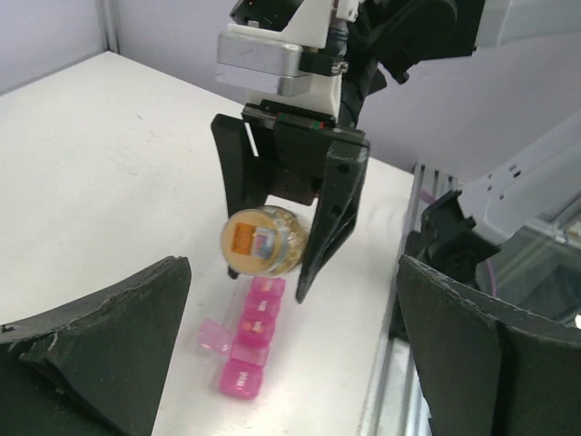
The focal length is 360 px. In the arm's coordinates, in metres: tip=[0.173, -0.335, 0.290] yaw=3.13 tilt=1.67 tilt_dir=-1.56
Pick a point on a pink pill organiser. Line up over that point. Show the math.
Pink pill organiser: pixel (245, 347)
Going straight down, the gripper lands: below the image
Gap right in the image ≈ 0.006 m
Gap up in the image ≈ 0.079 m
Image right, in the arm's axes = (cos(yaw), sin(yaw)) = (cos(3.13), sin(3.13)) = (-1.000, 0.012)
Image up, in the arm's axes = (-sin(yaw), cos(yaw)) = (-0.012, -1.000)
Move = gap right × image right + gap up × image up = 0.006 × (-1.000, 0.012) + 0.079 × (-0.012, -1.000) = (-0.007, -0.079) m
Goal = tip + move = (0.173, -0.335) + (-0.007, -0.079) = (0.166, -0.414) m
Distance to move = √((-0.007)² + (-0.079)²) = 0.079 m
Lined up before the move (within 0.02 m)? 0.079 ≥ 0.02, so no
